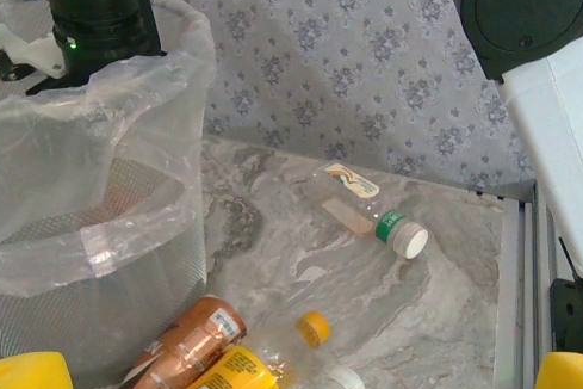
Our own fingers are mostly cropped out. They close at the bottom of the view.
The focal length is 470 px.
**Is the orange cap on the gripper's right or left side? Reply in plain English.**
Relative to the gripper, the orange cap is on the right.

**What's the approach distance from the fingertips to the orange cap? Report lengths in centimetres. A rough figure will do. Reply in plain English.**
The forward distance from the fingertips along the approach axis to the orange cap is 26 centimetres.

